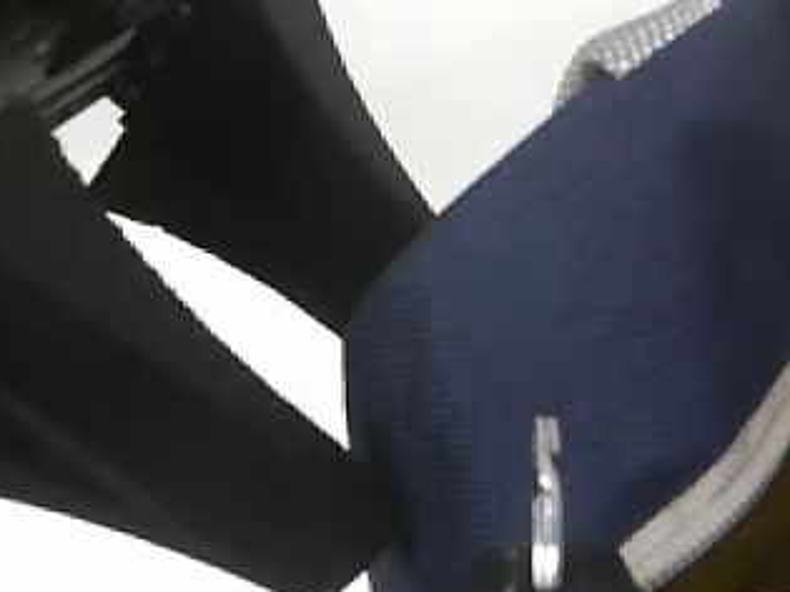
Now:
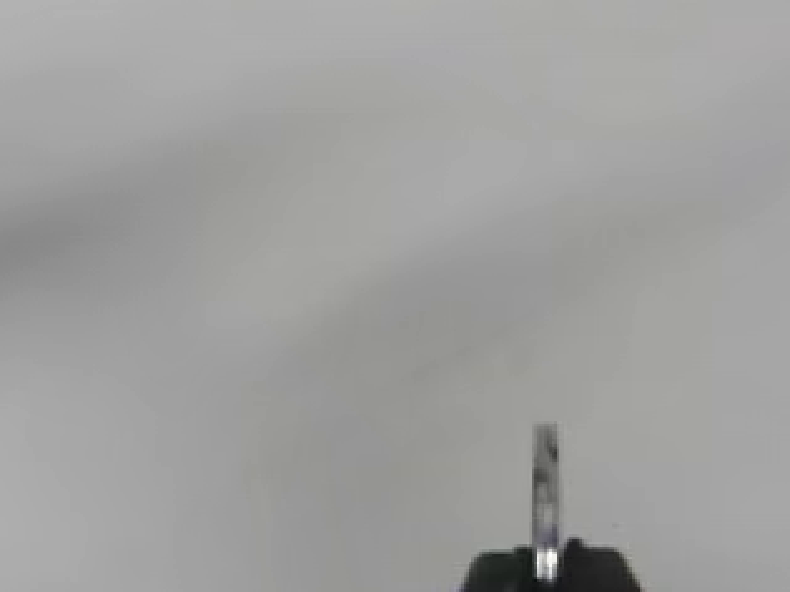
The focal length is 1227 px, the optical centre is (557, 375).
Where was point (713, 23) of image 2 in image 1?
out of view
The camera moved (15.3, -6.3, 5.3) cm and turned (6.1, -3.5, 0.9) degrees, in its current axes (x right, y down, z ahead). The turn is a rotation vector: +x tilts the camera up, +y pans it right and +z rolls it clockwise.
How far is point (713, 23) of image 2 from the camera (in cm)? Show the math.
Match in image 1: out of view, so can't triangulate
Depth by eye ≈ 49.0 cm
